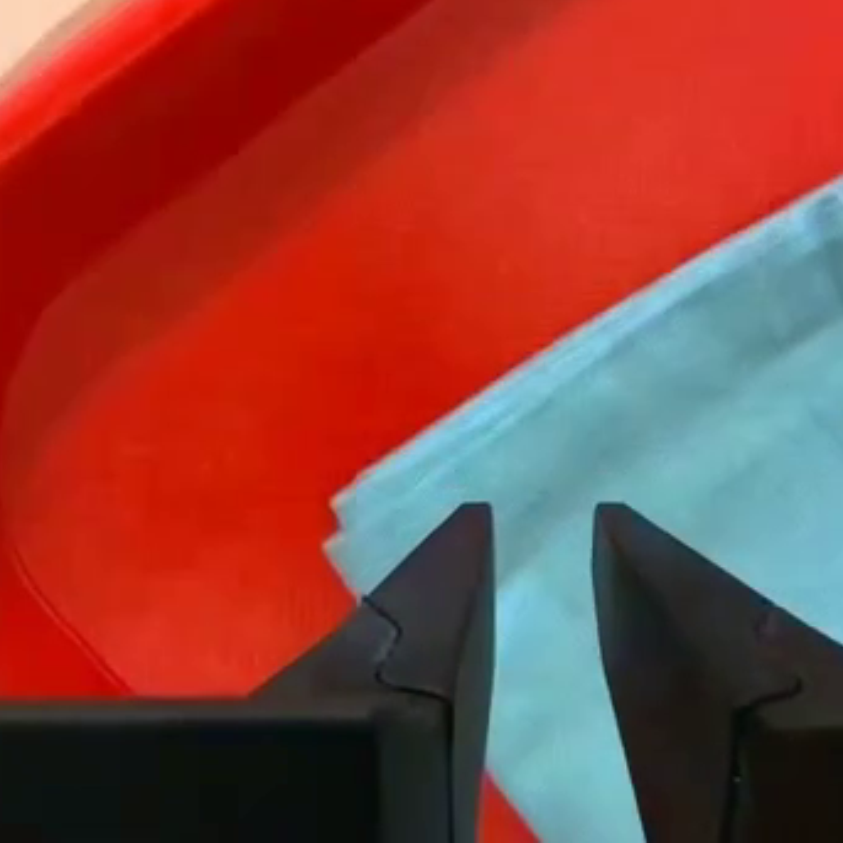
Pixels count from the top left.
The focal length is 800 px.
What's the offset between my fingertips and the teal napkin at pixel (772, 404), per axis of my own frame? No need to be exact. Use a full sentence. The end effector reaches the teal napkin at pixel (772, 404) with its fingertips after moving 5 cm right, 0 cm up and 5 cm forward.
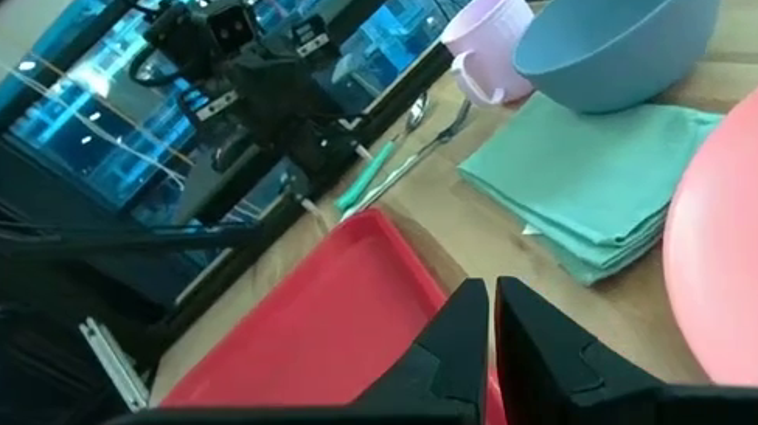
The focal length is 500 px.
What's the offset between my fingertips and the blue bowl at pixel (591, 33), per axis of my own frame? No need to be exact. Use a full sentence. The end effector reaches the blue bowl at pixel (591, 33) with its fingertips after moving 11 cm right, 5 cm up and 34 cm forward.
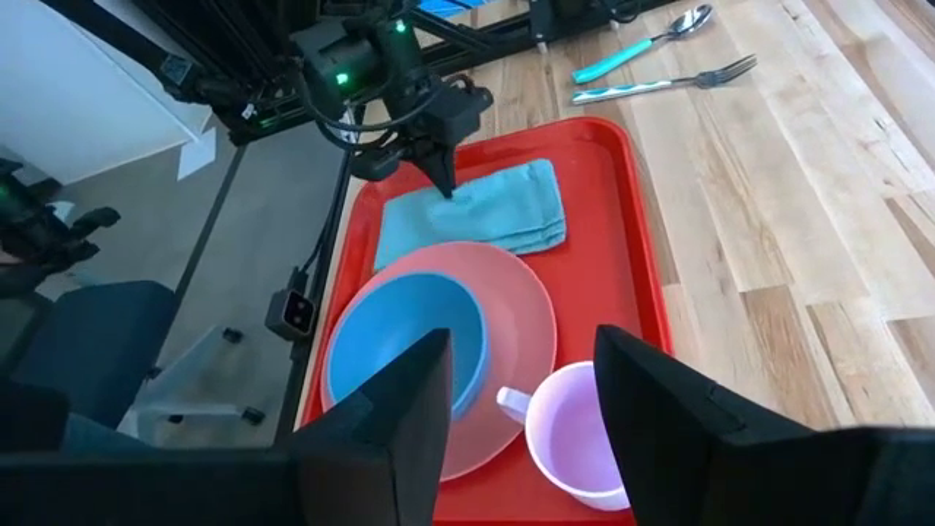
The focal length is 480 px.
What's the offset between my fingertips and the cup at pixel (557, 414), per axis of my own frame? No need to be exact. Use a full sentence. The end effector reaches the cup at pixel (557, 414) with its fingertips after moving 5 cm right, 17 cm down and 19 cm forward.
